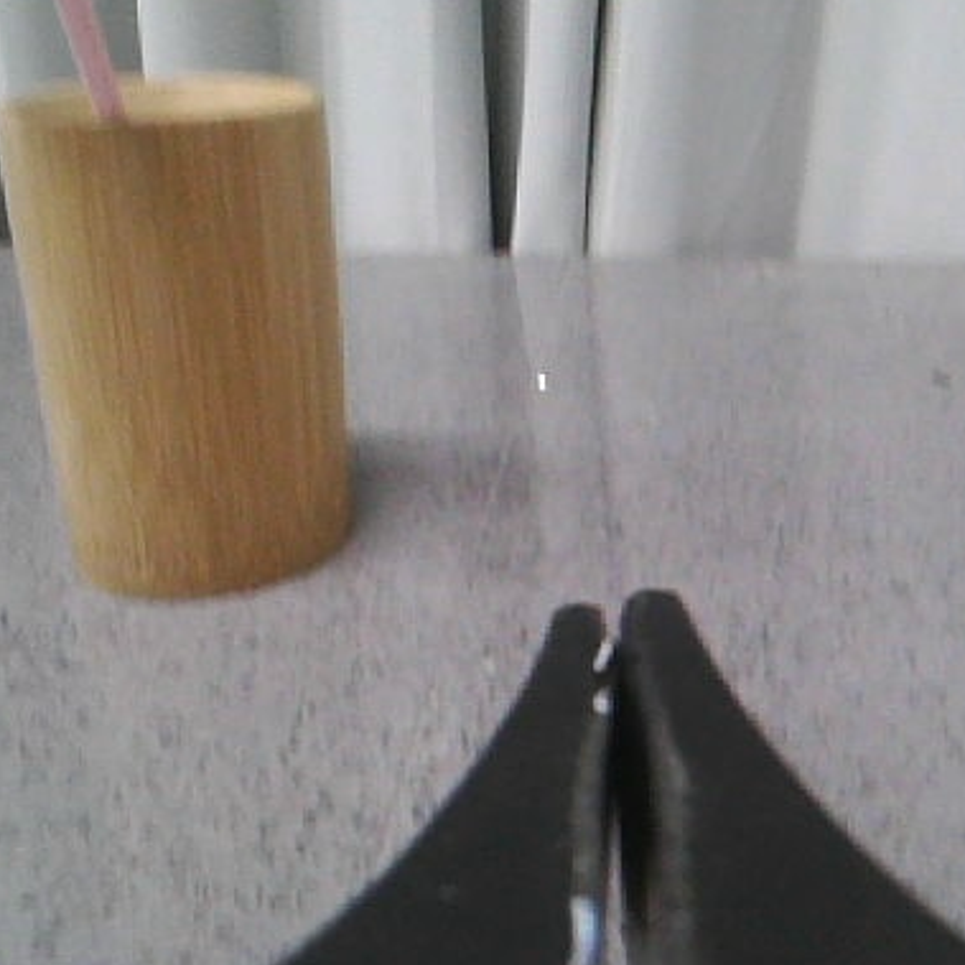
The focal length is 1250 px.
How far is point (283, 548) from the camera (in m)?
0.352
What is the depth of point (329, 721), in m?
0.293
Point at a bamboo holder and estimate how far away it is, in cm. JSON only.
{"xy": [176, 263], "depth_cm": 31.3}
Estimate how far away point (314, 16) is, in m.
0.683
